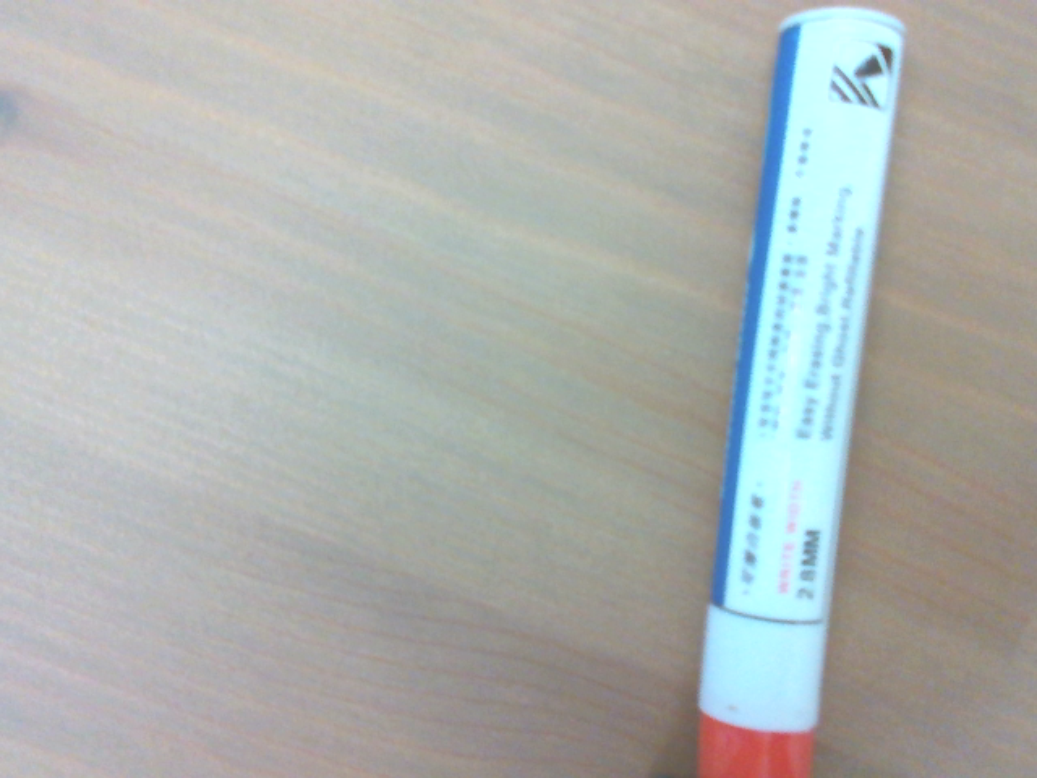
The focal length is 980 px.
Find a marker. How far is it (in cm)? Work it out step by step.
Position in the image: (836, 72)
Edges: (735, 387), (852, 402)
Size in pixels = sqrt((852 - 735)**2 + (402 - 387)**2) = 118 px
Physical size ~ 1.5 cm
Distance = focal length * physical size / size in pixels = 980 * 1.5 / 118 = 12.5 cm
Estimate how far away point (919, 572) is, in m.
0.140
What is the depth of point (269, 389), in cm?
14.0
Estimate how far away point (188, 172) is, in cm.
13.9
